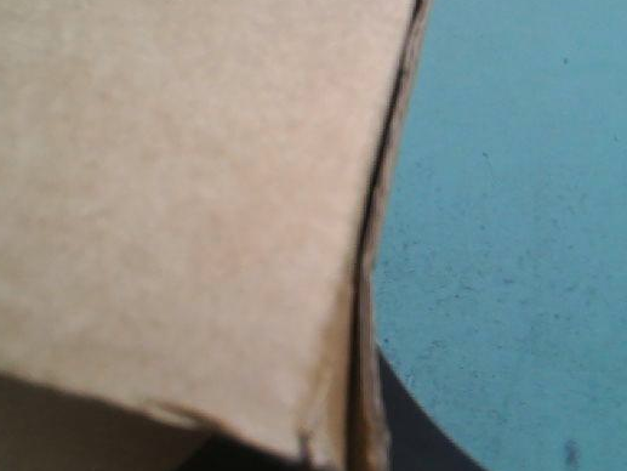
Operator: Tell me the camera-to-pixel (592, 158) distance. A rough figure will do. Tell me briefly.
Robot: Looks like 13 in.
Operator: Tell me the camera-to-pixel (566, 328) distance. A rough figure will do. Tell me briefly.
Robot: Looks like 11 in.
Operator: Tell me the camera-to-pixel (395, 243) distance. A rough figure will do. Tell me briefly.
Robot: Looks like 11 in.
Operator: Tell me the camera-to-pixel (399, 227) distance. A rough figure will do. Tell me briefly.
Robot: Looks like 12 in.
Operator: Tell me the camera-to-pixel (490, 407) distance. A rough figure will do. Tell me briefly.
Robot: Looks like 10 in.
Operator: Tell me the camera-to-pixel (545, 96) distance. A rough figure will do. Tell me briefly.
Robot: Looks like 13 in.
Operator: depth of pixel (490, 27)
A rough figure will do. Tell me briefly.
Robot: Depth: 14 in.
